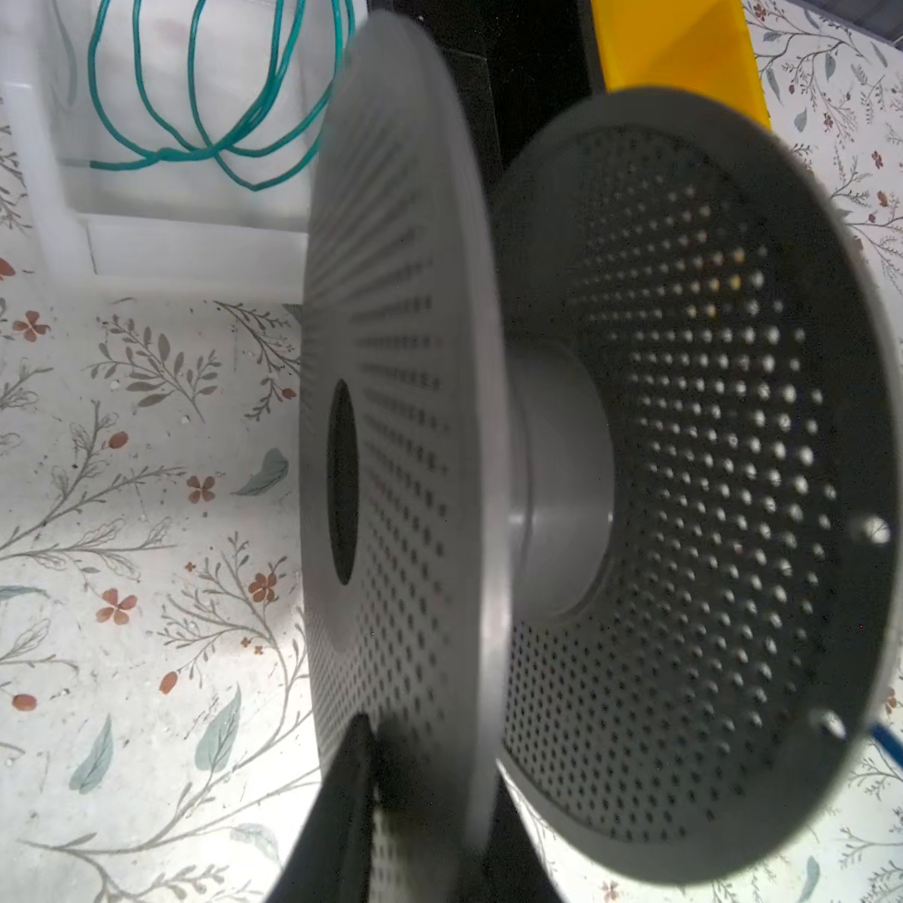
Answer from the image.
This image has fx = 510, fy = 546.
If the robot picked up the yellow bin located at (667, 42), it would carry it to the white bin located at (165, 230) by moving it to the left in the frame.
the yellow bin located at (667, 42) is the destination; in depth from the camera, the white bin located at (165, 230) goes farther
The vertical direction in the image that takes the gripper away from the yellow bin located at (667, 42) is down.
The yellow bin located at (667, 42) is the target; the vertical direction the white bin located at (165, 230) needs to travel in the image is up.
